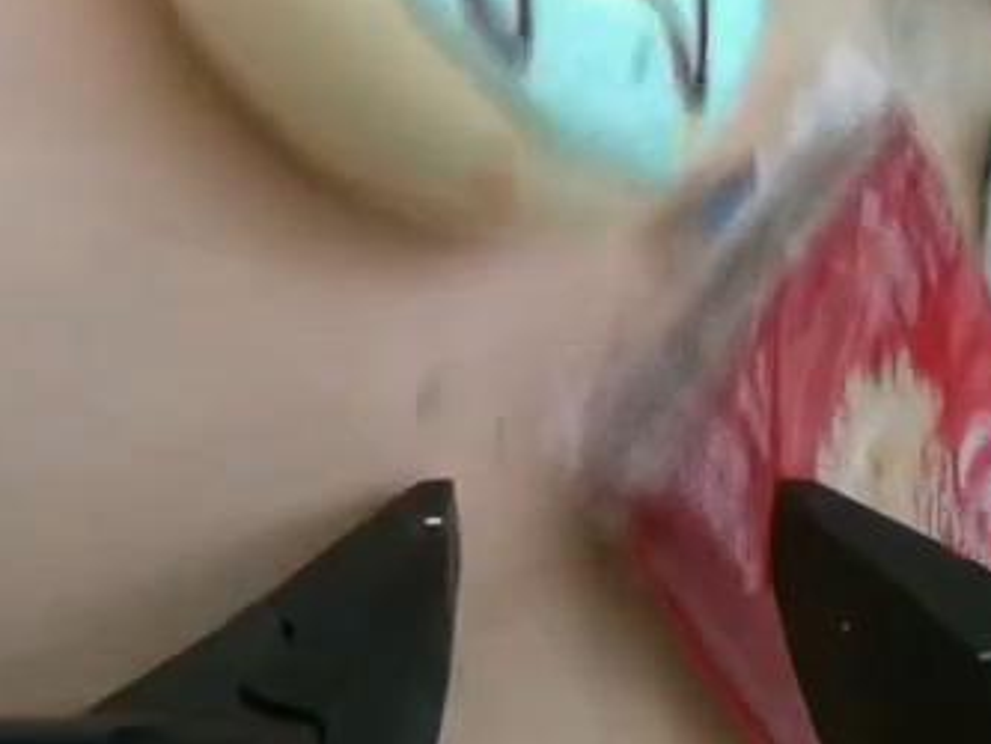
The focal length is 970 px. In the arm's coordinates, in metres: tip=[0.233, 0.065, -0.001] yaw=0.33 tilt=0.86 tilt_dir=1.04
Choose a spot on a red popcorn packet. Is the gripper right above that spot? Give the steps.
Red popcorn packet: at (831, 376)
Spot straight below the gripper: (515, 511)
Offset right in the image ≈ 0.049 m
Offset up in the image ≈ 0.020 m
Image right, in the arm's axes = (cos(yaw), sin(yaw)) = (cos(0.33), sin(0.33)) = (0.946, 0.324)
Image up, in the arm's axes = (-sin(yaw), cos(yaw)) = (-0.324, 0.946)
Move = offset right × image right + offset up × image up = 0.049 × (0.946, 0.324) + 0.020 × (-0.324, 0.946) = (0.040, 0.035) m
New position = tip + move = (0.233, 0.065) + (0.040, 0.035) = (0.273, 0.100) m
Length of the move = √(0.040² + 0.035²) = 0.053 m
Lined up (within 0.02 m)? 0.053 ≥ 0.02, so no
